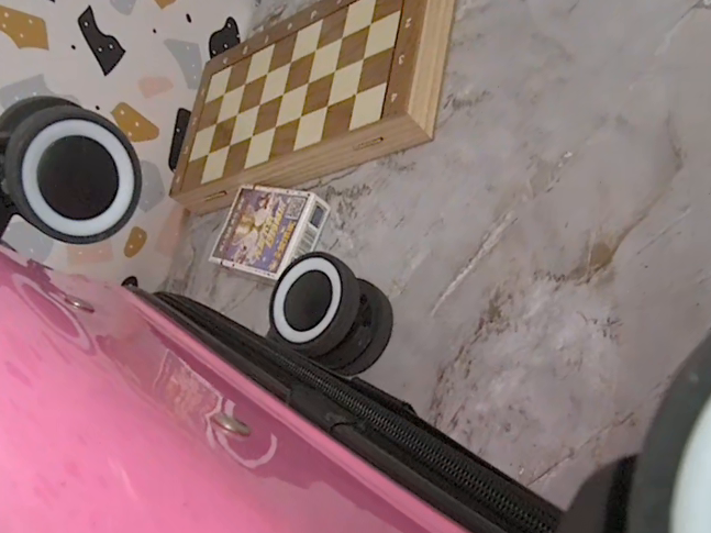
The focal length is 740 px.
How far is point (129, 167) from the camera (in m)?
0.238
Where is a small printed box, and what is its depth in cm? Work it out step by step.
Position in the image: (274, 221)
Endpoints: (255, 275), (287, 189)
Apparent size = √((287 - 255)² + (275 - 189)²) = 92 px
Physical size ≈ 5.9 cm
Depth = focal length × physical size / apparent size = 740 × 5.9 / 92 = 47.5 cm
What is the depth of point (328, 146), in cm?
47.4
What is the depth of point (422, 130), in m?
0.447
